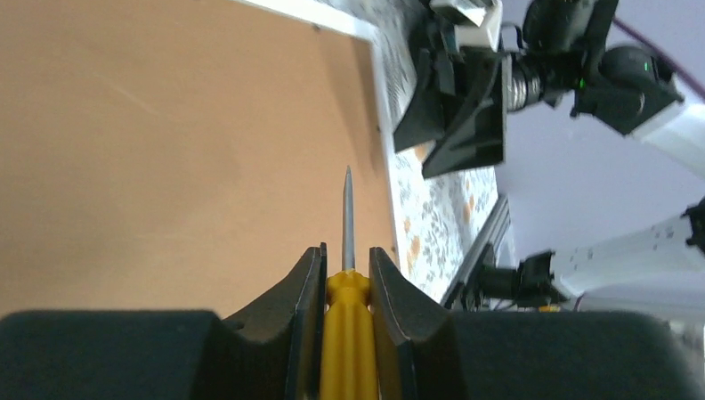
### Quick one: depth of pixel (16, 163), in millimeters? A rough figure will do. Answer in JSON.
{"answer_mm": 156}

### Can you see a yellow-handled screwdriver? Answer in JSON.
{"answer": true}

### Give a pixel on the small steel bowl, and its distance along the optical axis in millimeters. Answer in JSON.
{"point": null, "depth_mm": null}

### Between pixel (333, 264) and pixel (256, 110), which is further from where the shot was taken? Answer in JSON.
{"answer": "pixel (333, 264)"}

